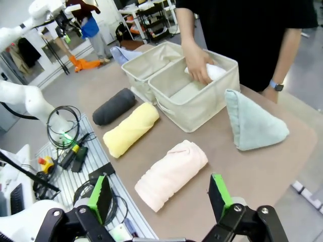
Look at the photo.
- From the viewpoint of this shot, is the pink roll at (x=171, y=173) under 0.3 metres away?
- no
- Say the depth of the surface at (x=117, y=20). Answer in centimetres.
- approx. 393.9 centimetres
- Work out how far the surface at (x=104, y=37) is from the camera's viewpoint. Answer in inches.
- approx. 153.7 inches
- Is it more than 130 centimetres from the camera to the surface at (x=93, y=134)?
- no
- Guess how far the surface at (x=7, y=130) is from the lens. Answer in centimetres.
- approx. 337.1 centimetres
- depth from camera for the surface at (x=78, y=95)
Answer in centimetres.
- approx. 106.2 centimetres
